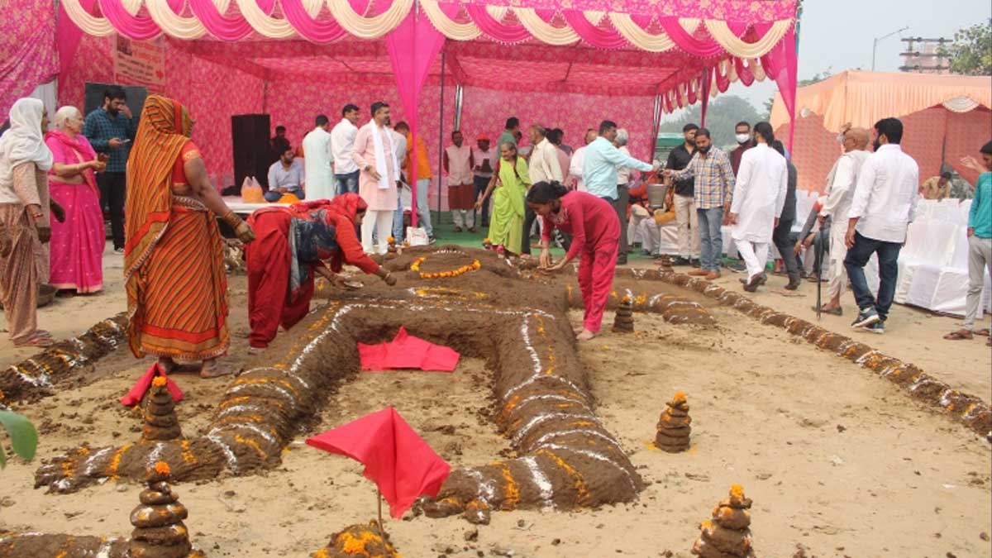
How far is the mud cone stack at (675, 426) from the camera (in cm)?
423.0
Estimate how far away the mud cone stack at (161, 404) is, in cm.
395.7
